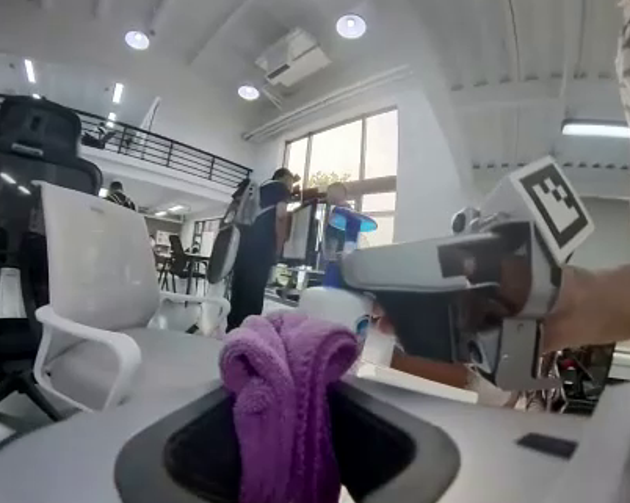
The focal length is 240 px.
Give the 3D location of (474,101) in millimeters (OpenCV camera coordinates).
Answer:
(1600, -1464, 1959)

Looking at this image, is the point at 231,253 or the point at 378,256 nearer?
the point at 378,256

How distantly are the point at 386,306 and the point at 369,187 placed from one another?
495.7 cm

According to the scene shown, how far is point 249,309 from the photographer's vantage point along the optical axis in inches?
65.80

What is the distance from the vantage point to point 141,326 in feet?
2.34

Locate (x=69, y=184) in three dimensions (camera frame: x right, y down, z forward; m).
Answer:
(-0.732, -0.221, 0.480)

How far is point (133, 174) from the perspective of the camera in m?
4.24

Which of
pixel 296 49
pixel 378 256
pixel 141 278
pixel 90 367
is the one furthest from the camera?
pixel 296 49

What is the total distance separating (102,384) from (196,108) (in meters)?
6.70

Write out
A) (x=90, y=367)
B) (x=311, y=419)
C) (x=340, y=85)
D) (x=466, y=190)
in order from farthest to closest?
(x=340, y=85) > (x=466, y=190) > (x=90, y=367) > (x=311, y=419)

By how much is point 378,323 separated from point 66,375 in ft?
2.23

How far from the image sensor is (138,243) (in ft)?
2.34

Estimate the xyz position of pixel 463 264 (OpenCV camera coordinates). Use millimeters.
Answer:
(90, 7, 136)

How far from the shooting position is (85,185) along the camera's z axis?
0.53 meters

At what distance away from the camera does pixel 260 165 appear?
21.266 feet

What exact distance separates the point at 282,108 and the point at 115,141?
432.6 centimetres

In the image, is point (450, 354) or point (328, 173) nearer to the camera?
point (450, 354)

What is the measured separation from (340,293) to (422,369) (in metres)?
1.19

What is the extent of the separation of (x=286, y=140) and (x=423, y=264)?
6857 mm

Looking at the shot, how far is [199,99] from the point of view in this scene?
16.637 feet

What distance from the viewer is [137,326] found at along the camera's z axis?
0.69m

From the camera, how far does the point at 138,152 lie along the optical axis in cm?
437.7

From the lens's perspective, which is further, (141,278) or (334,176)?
(334,176)
